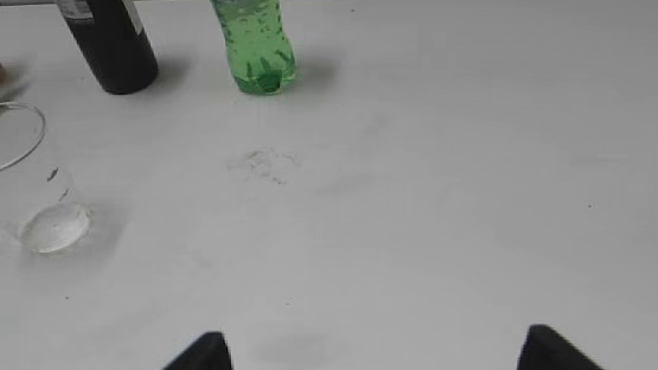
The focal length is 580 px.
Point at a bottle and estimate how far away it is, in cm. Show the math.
Position in the image: (103, 23)
Endpoints: (81, 49), (139, 20)
Apparent span = √((139 − 81)² + (49 − 20)²) = 65 px
Real span ≈ 5.8 cm
Distance from the camera = focal length × real span ÷ apparent span = 580 × 5.8 ÷ 65 = 51.8 cm
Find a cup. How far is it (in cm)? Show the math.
Position in the image: (43, 215)
Endpoints: (45, 120), (45, 253)
Apparent span = 253 − 120 = 133 px
Real span ≈ 10.0 cm
Distance from the camera = focal length × real span ÷ apparent span = 580 × 10.0 ÷ 133 = 43.6 cm
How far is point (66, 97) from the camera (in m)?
0.565
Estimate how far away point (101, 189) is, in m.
0.483
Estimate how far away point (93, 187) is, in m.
0.483
